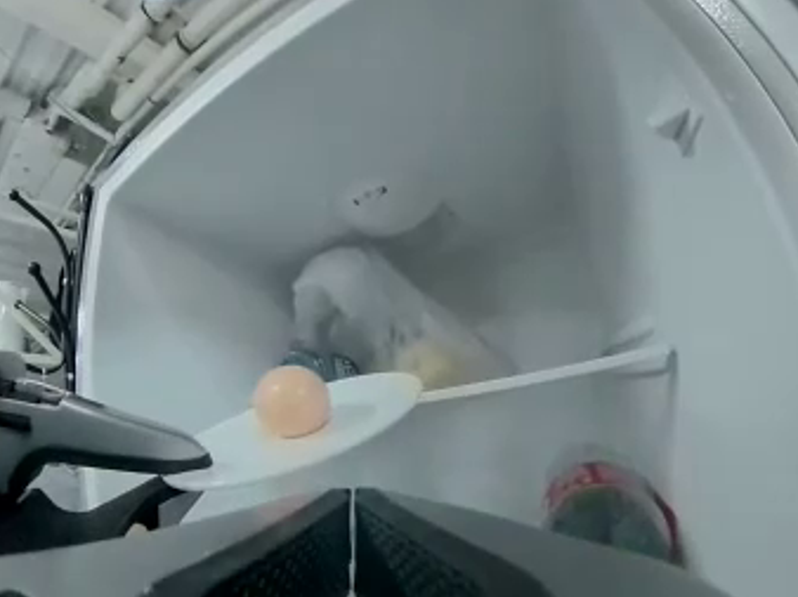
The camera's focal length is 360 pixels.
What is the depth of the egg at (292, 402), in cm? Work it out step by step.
Actual size ≈ 4.3 cm
Edge pixels: (253, 402), (329, 402)
Apparent size = 329 − 253 = 76 px
Depth = focal length × actual size / apparent size = 360 × 4.3 / 76 = 20.4 cm
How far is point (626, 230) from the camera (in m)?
0.221
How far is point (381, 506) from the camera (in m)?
0.094
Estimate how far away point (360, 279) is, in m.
0.394
